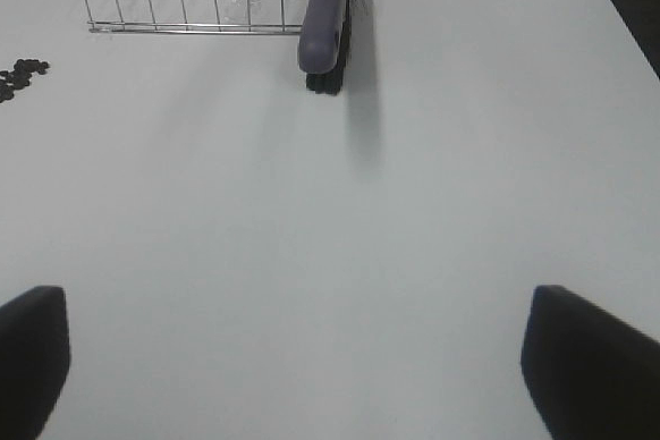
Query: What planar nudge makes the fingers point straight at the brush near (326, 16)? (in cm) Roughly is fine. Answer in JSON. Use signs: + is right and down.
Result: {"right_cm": 3, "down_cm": -3}
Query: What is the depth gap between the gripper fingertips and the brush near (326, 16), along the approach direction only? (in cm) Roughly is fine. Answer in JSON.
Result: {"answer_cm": 34}
